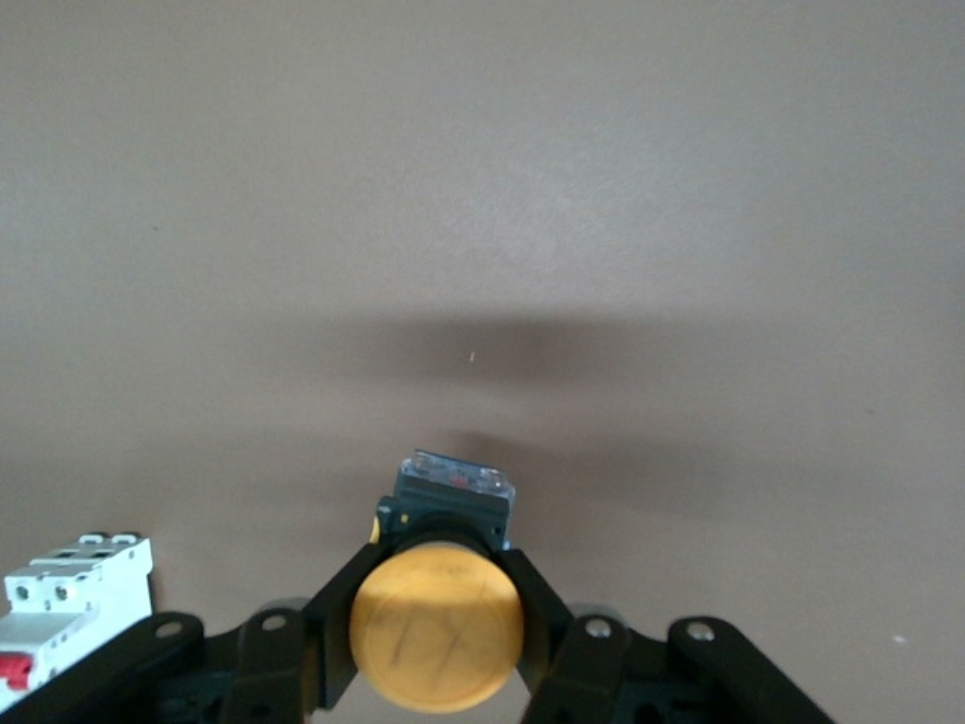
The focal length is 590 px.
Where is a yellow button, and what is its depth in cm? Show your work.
Location: (438, 614)
Opposite edges: (350, 628), (522, 628)
Apparent size = 522 - 350 = 172 px
True size ~ 3.7 cm
Depth = focal length * true size / apparent size = 590 * 3.7 / 172 = 12.7 cm
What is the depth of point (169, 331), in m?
0.268
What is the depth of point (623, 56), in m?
0.236
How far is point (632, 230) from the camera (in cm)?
24.6
